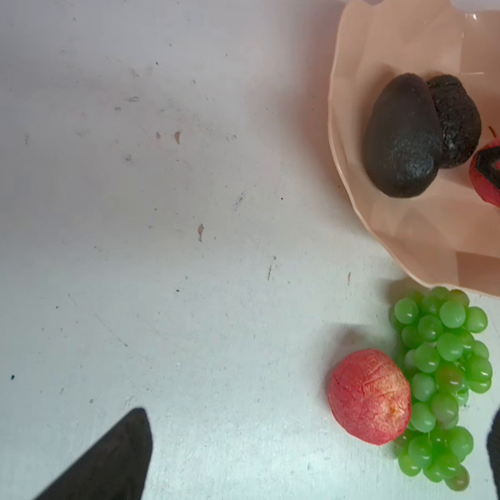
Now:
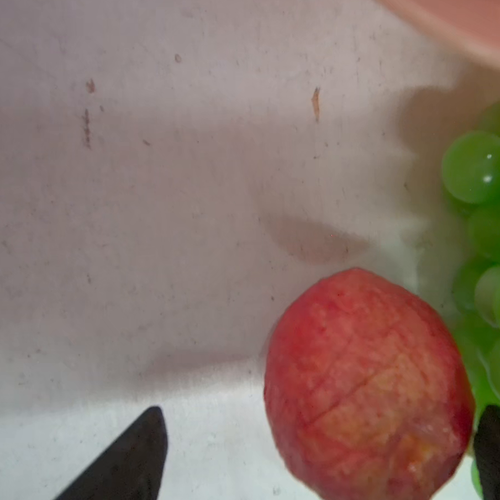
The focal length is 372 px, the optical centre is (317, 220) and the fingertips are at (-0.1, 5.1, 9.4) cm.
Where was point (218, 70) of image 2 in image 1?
[318, 260]
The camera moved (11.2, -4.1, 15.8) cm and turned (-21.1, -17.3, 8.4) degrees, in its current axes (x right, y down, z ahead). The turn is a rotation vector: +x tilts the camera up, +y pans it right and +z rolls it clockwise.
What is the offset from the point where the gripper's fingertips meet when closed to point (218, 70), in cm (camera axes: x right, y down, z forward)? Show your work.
In image 1: (318, 260)
Lens distortion: small
Without the rotation = (318, 260) rotated by (21.1, 17.3, -8.4) degrees = (432, 109)
Shift in x = 432 - 218 = 214 px
Pixels from centre = 432 - 317 = 115 px
Depth = (focal length * move right - pixels from centre * move ahead) / shift = (372 * 11.2 - 115 * 15.8) / 214 = (4166.4 - 1817) / 214 = 2349.4 / 214 = 11.0 cm
Right of the camera ≈ -2.9 cm
Down from the camera ≈ -4.1 cm
Offset = (right, down, depth) - fingertips = (-2.9, -4.1, 11.0) - (-0.1, 5.1, 9.4) = (-2.8, -9.2, 1.6) cm
Would closing now pinch that exact spot? no
